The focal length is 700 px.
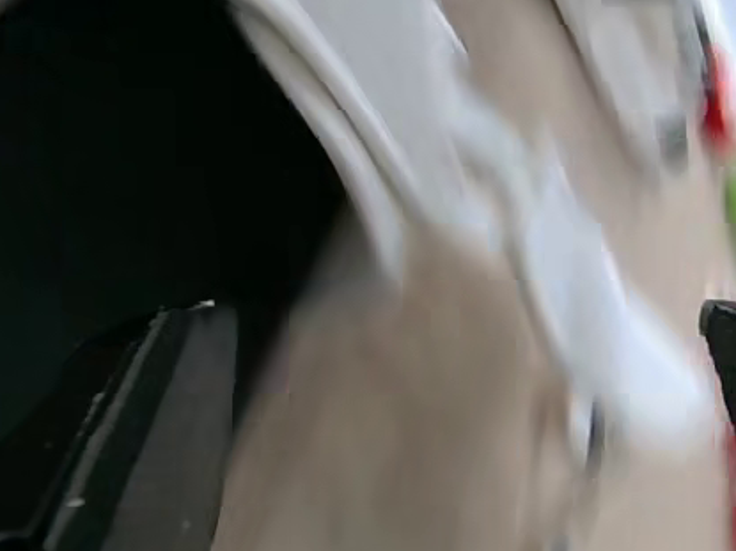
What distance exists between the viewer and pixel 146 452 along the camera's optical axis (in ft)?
0.212

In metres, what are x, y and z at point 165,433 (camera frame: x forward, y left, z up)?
(0.069, 0.020, -0.015)

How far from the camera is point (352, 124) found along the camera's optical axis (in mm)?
111

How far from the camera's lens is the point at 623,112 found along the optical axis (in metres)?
0.398

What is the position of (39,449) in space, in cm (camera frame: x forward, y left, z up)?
(6.2, 2.9, -1.5)

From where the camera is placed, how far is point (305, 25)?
102 mm

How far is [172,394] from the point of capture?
0.072 metres

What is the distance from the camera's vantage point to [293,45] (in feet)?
0.337

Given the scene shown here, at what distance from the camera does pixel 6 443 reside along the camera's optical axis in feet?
0.207

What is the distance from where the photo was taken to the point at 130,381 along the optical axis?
0.069 m

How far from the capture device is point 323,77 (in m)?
0.106
